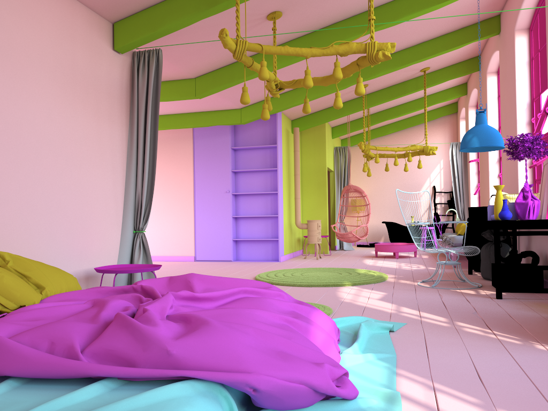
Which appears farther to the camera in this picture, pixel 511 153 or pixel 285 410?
pixel 511 153

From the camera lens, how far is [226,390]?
1909 mm

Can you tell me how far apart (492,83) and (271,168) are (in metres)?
4.52

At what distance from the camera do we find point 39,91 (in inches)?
155

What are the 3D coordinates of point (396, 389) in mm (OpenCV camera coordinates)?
(620, 903, 2395)

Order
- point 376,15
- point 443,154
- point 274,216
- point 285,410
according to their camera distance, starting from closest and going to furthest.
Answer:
1. point 285,410
2. point 376,15
3. point 274,216
4. point 443,154

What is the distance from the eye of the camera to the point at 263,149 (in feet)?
32.2

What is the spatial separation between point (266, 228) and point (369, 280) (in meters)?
3.85

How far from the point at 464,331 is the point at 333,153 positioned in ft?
31.3

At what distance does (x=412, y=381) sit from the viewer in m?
2.51

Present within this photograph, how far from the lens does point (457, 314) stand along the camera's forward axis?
4.19m

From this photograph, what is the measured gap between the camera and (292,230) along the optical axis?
10545mm

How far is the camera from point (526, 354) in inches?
117

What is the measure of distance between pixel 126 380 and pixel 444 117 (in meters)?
13.6

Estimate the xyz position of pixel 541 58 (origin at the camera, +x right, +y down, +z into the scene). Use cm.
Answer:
(355, -202, 628)

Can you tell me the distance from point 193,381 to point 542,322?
3.18 meters

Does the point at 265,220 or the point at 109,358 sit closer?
the point at 109,358

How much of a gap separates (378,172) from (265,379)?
42.5 ft

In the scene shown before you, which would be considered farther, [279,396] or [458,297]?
[458,297]

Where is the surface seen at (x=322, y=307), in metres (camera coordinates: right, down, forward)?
(0.45, 0.91, 4.44)

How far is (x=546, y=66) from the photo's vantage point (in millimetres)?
6106

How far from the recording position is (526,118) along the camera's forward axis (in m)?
6.76

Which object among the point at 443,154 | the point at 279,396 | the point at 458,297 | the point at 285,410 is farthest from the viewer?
the point at 443,154
